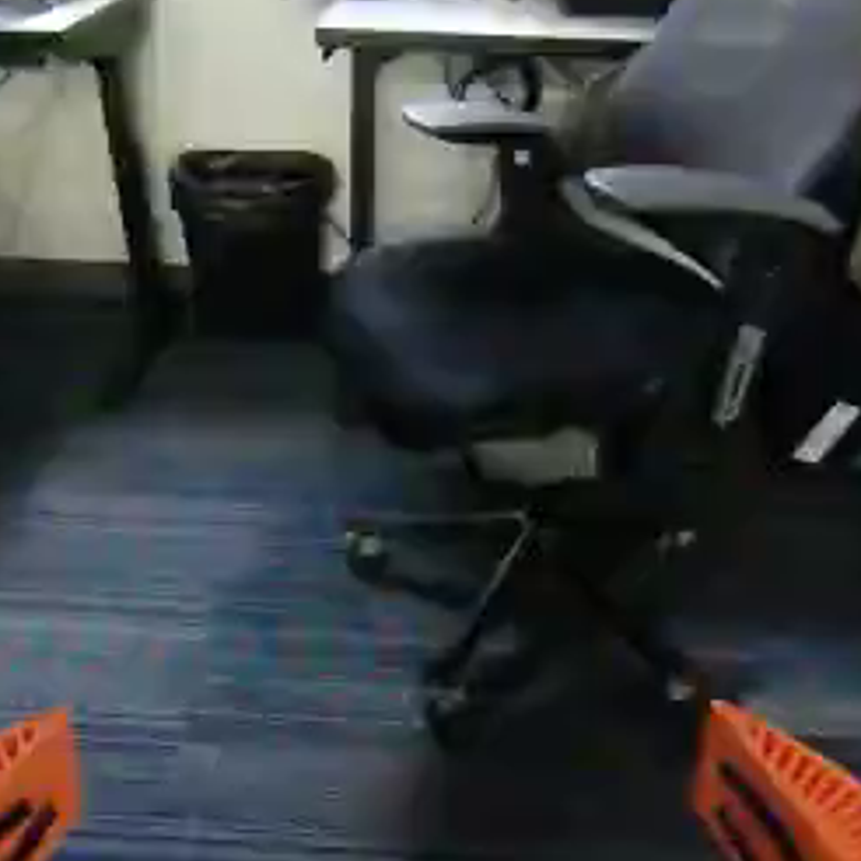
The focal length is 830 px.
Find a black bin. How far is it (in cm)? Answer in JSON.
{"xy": [250, 204], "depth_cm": 193.6}
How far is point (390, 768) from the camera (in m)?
1.174
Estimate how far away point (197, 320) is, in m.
2.171
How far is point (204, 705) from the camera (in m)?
1.254
